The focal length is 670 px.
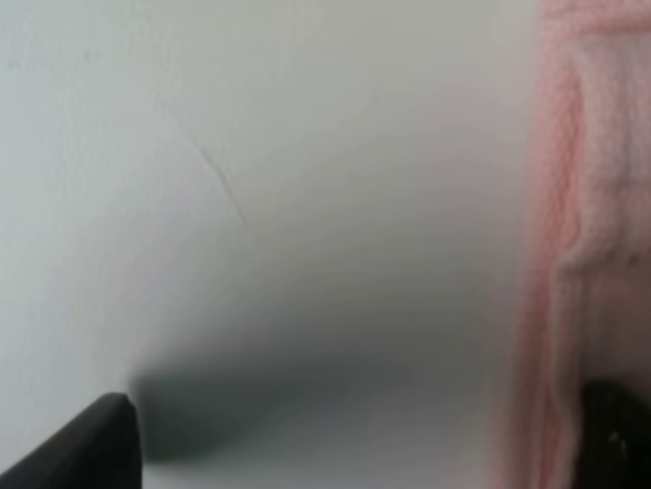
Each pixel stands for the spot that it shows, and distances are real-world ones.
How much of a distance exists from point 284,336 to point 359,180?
3.1 cm

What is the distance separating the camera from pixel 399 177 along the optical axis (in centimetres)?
10.3

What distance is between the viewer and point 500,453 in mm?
120

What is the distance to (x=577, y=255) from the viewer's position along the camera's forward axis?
0.340 feet

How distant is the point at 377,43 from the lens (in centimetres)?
9.8

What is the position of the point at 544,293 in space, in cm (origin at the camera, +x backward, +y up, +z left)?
(-10.9, -0.8, -3.5)

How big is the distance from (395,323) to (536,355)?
2.4 centimetres

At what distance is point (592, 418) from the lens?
4.11 inches

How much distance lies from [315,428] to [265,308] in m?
0.025

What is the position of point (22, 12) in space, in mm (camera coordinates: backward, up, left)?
(-99, 34, 44)

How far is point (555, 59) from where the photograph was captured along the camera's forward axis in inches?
3.91

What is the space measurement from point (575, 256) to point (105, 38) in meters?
0.078

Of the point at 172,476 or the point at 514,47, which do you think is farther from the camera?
the point at 172,476

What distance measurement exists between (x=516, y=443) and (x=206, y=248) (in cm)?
6.3

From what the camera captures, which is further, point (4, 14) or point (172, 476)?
point (172, 476)

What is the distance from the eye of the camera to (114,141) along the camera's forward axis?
10.4 cm

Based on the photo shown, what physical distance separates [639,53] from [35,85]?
8.8 cm

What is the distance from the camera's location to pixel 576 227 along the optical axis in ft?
0.339

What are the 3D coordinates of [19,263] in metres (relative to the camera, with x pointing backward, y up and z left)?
(-0.112, -0.003, 0.050)

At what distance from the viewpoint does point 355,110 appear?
100 mm
